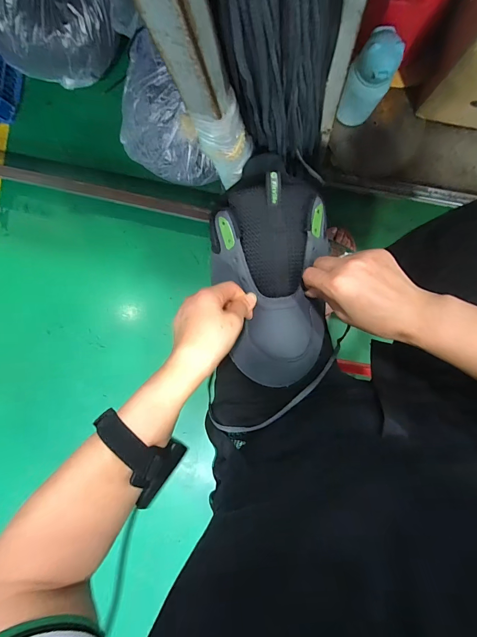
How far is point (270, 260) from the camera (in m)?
0.35
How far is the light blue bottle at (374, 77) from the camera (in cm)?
60.0
